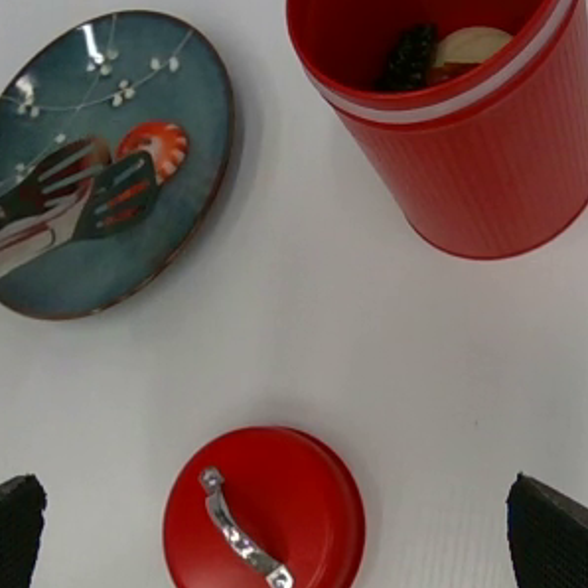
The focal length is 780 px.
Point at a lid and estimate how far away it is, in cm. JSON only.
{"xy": [263, 529], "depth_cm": 38.6}
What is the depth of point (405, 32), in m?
0.353
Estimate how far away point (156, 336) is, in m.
0.466
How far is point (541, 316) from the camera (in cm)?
37.5
